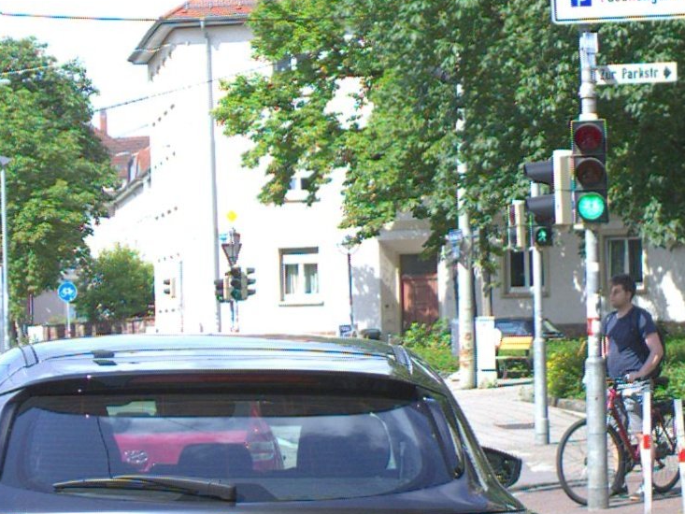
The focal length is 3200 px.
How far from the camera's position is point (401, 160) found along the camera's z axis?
74.3m

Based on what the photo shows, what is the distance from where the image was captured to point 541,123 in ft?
151

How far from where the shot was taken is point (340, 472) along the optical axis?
8.16m

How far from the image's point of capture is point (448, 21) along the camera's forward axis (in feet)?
148

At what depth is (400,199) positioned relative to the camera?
244ft

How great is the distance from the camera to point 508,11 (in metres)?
45.6
